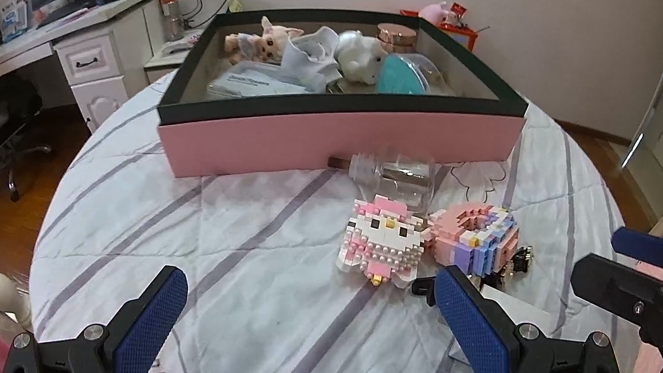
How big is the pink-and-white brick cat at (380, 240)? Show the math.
Actual size ≈ 4.2 cm
Opposite edges: (345, 230), (422, 253)
Size in the image = √((422 − 345)² + (253 − 230)²) = 80 px
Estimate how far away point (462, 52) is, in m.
0.274
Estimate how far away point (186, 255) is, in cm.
16.0
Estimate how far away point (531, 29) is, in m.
1.175
